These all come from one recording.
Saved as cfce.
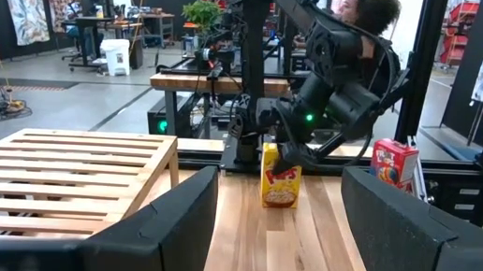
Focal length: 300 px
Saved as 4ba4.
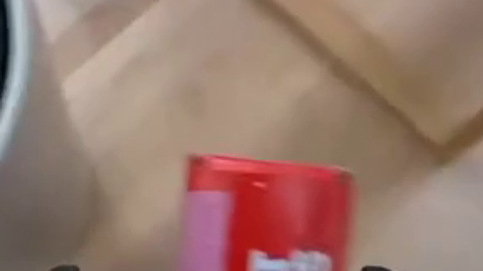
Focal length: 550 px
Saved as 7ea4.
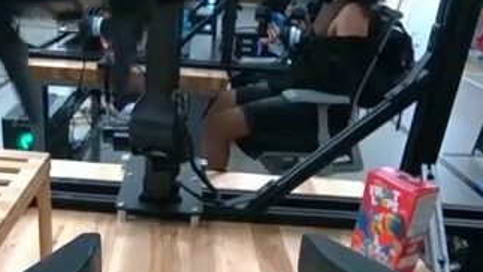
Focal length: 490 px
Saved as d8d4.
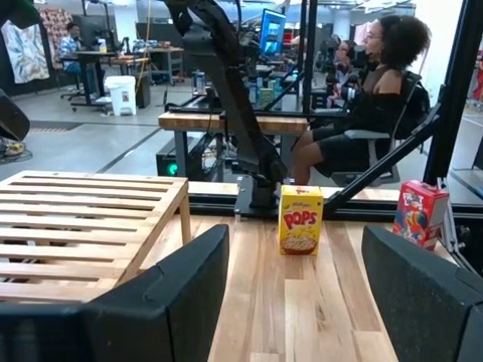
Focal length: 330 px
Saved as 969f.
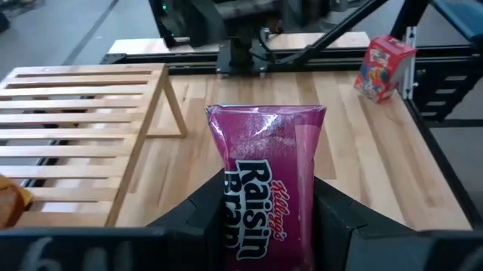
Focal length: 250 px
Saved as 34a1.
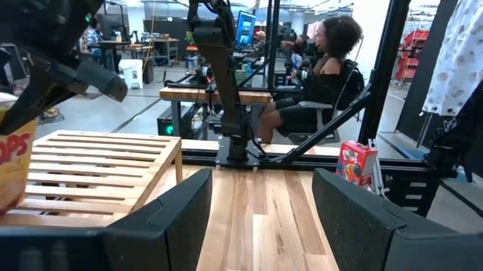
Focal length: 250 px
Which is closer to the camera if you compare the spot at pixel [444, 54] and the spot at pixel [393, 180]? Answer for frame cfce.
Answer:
The spot at pixel [393, 180].
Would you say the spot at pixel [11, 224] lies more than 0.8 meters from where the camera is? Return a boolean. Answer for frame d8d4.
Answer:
False
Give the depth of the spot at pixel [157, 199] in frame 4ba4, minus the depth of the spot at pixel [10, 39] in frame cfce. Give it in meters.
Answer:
-4.24 meters.
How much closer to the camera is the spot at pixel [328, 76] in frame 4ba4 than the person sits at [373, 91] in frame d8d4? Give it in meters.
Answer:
1.43 meters.
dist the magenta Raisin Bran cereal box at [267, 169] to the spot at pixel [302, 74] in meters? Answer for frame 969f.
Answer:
0.59 meters.
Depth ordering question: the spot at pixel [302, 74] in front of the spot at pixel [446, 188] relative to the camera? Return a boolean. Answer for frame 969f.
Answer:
False
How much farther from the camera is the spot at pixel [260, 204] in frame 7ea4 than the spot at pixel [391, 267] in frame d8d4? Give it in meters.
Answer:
0.65 meters.
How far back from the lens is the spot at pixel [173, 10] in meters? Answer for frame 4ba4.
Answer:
0.28 meters.
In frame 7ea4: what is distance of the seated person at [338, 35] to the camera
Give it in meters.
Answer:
1.90 meters.
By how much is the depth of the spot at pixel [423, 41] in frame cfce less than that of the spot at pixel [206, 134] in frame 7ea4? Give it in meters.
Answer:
1.35 meters.
